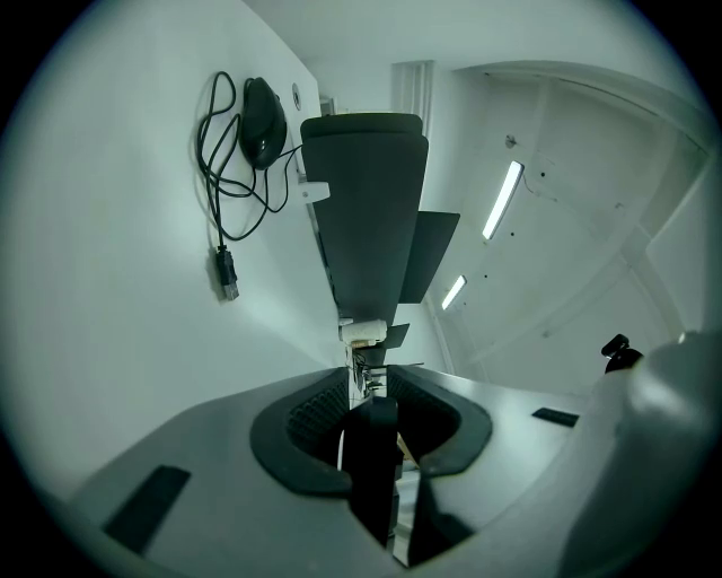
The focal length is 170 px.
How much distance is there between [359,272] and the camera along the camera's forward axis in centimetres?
52.8

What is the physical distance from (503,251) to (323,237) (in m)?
3.273

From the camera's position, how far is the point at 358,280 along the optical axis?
1.832 ft

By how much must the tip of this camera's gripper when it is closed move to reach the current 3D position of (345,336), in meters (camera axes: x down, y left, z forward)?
(0.157, 0.078, 0.556)

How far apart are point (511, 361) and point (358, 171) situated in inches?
144.68

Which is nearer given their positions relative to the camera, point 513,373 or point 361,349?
point 361,349

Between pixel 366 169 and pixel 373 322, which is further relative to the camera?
pixel 373 322

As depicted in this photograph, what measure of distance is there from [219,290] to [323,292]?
1.229 ft

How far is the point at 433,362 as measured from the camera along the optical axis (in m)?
3.806

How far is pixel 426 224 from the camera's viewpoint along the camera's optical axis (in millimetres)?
549

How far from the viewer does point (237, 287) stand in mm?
123

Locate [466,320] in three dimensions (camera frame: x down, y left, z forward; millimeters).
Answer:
(823, -2382, 3562)

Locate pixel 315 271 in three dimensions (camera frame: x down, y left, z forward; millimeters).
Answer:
(-31, 115, 400)

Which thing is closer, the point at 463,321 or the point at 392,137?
the point at 392,137

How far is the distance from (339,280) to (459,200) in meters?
3.753

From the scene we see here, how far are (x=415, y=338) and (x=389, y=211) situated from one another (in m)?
4.314

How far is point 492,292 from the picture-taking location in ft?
9.180

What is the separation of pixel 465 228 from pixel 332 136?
3928 mm

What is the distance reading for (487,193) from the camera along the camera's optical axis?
2.453 metres

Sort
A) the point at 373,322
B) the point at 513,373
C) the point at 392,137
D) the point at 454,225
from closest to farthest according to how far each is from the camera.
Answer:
the point at 392,137, the point at 454,225, the point at 373,322, the point at 513,373

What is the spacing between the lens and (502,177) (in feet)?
6.656

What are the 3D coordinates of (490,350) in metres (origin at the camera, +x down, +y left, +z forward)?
(1.325, -2.539, 2.843)

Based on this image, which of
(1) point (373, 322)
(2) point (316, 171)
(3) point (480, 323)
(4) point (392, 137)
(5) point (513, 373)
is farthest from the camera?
(3) point (480, 323)

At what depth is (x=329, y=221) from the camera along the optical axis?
0.381 m

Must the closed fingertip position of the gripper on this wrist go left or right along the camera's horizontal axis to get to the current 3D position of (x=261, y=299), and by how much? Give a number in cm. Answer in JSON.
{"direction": "left", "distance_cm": 11.2}

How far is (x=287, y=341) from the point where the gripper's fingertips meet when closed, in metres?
0.147

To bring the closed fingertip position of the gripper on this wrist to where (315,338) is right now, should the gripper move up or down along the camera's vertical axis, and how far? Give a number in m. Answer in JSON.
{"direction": "down", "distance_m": 0.060}
